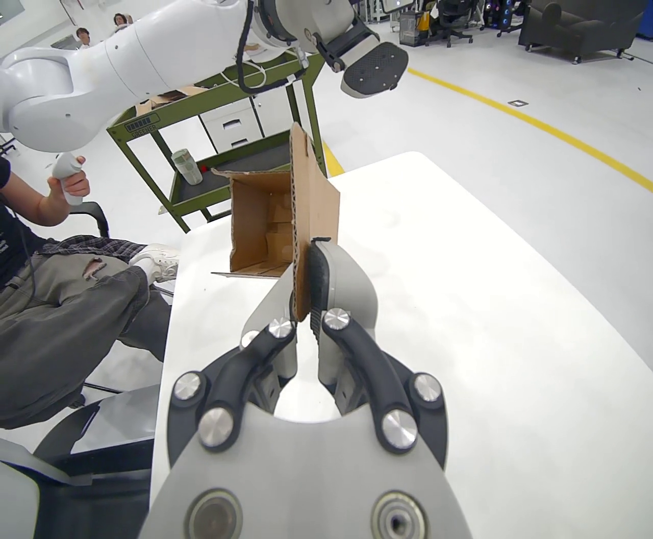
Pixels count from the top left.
range to the point at (476, 54)	2.39 m
closest between the point at (549, 228) and the point at (367, 148)	the point at (549, 228)
the point at (298, 401) depth value	0.30 m
distance camera to the point at (224, 410)	0.06 m
sensor-to-point at (548, 13) distance	1.81 m
the point at (160, 218) distance from lens	1.66 m
